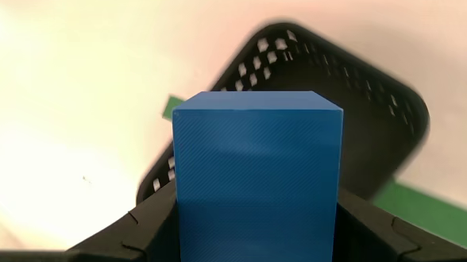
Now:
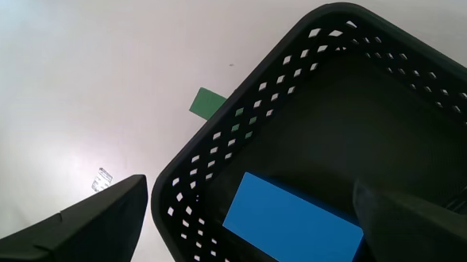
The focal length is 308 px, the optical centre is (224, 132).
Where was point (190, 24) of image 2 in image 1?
[160, 39]
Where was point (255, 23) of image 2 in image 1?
[217, 37]
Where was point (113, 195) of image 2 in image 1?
on the gripper
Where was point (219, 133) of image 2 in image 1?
hidden
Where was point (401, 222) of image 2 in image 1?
on the gripper
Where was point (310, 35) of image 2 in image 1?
[261, 49]
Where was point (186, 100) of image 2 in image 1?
[159, 108]
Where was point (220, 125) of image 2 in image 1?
hidden
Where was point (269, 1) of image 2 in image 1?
[229, 17]
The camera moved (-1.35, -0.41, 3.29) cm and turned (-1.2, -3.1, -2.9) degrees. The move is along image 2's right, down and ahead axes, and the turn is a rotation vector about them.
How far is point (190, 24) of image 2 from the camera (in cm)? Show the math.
In image 1: (160, 39)
Lens distortion: small
With the camera's turn undone = (160, 39) rotated by (1.2, 3.1, 2.9) degrees = (182, 30)
Disparity in x = 182 - 190 = -8 px, too small to triangulate
Estimated depth ≈ 33.1 cm
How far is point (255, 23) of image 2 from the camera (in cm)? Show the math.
In image 1: (217, 37)
Lens distortion: small
With the camera's turn undone = (217, 37) rotated by (1.2, 3.1, 2.9) degrees = (239, 30)
Disparity in x = 239 - 255 = -16 px
Pixels from centre = 239 - 224 = 15 px
Depth = (focal length × move right - pixels from centre × move ahead) / disparity = (308 × (-1.35) - 15 × 3.29) / (-16) = (-415.8 - 49.35) / (-16) = -465.15 / (-16) = 29.1 cm
